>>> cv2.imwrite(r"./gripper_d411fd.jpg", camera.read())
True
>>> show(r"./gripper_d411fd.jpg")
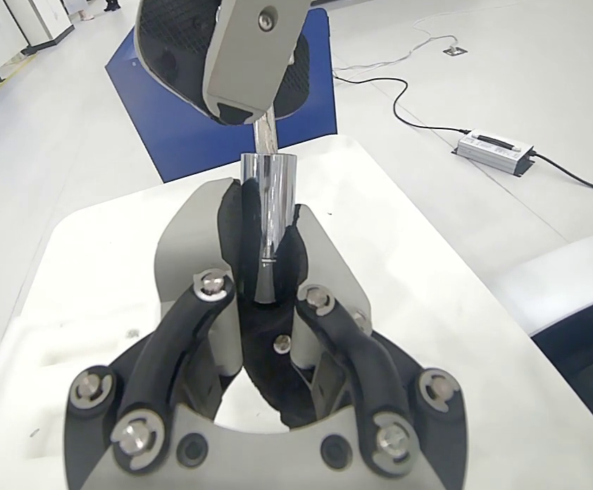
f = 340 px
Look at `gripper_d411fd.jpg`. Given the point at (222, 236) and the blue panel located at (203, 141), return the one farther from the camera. The blue panel located at (203, 141).
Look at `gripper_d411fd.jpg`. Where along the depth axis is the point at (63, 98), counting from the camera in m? Around 3.03 metres.
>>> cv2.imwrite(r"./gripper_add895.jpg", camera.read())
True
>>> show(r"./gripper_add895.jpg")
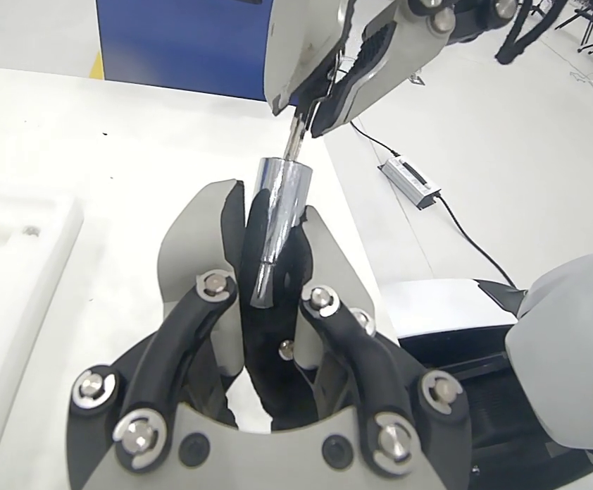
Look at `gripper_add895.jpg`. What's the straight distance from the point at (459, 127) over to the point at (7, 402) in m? Around 2.52 metres.
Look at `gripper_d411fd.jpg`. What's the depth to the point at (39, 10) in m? Around 4.20 metres.
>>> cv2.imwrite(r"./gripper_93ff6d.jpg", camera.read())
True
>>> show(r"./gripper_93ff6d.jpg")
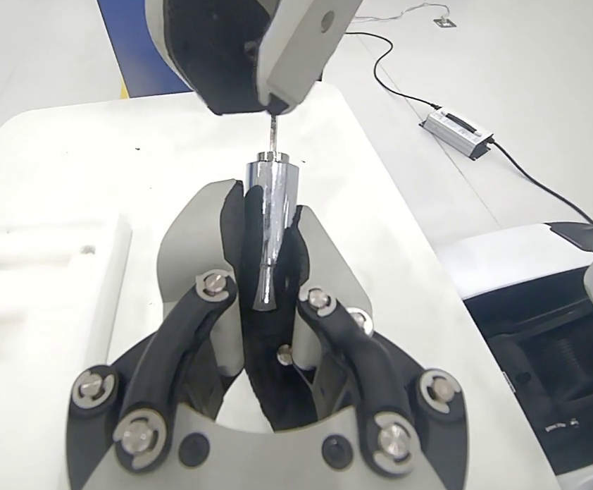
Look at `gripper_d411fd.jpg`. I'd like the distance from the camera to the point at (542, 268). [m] Around 0.70 metres.
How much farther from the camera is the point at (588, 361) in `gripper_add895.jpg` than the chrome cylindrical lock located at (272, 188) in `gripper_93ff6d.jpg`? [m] 0.25 metres.
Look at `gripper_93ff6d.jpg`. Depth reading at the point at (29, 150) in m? Around 0.47 metres.
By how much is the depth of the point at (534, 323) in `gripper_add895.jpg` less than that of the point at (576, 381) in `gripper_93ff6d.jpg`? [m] 0.23 metres.
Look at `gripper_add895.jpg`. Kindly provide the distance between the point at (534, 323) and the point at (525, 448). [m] Around 0.42 metres.
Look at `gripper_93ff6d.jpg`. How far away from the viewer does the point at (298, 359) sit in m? Around 0.10 metres.
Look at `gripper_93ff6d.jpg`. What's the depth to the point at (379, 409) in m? Around 0.07 metres.
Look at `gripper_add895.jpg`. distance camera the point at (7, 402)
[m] Around 0.25 metres.
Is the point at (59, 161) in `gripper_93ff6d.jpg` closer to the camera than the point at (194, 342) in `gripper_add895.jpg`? No.
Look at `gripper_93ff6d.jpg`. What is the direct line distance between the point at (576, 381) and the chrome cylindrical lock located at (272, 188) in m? Around 0.80 metres.
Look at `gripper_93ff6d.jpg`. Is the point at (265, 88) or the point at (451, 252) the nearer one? The point at (265, 88).
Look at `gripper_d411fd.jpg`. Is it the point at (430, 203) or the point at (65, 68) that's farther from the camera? The point at (65, 68).
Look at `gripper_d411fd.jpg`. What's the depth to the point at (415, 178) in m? Around 1.51 metres.
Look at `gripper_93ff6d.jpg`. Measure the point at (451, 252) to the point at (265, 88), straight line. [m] Around 0.74 metres.
